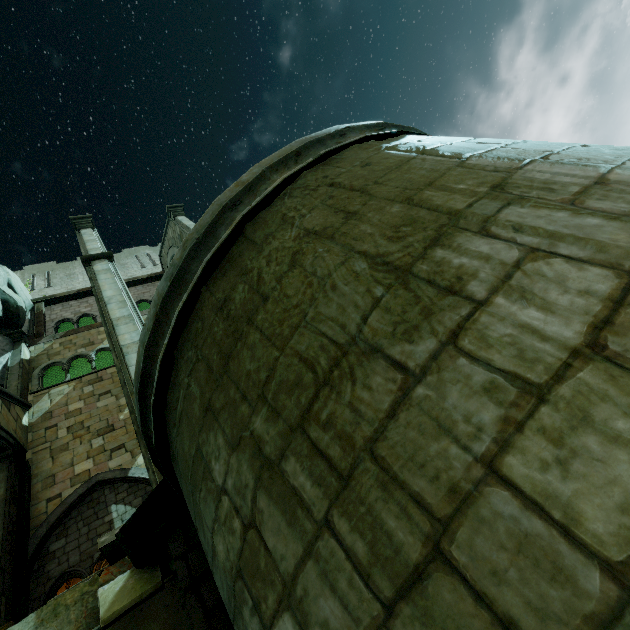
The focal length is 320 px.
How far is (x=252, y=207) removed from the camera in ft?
8.63

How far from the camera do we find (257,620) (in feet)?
5.66

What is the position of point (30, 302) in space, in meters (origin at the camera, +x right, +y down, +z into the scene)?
(-16.59, -0.74, 18.71)

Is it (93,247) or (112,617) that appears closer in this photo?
(112,617)

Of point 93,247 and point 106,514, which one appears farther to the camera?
point 93,247

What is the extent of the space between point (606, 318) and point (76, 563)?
1174 cm

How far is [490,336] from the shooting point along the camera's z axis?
4.10 feet

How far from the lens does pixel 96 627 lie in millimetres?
3181

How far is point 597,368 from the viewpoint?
1.05m

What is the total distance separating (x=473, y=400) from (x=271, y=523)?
1171mm

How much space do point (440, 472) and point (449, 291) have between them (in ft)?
2.51

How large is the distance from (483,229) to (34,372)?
18.2 metres

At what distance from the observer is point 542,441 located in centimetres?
103

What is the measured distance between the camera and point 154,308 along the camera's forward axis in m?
2.86

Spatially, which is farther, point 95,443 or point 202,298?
point 95,443

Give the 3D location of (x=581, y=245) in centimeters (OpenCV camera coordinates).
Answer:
(109, -29, 131)

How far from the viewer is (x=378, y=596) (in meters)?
1.18

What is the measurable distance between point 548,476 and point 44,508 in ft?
42.0

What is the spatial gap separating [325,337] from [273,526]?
98 centimetres

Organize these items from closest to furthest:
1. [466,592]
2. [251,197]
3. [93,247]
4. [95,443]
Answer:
1. [466,592]
2. [251,197]
3. [95,443]
4. [93,247]

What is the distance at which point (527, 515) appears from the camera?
977 millimetres

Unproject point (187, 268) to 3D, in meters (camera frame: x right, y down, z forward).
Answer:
(-1.10, -0.40, 2.75)

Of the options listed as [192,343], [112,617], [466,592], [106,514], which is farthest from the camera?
[106,514]
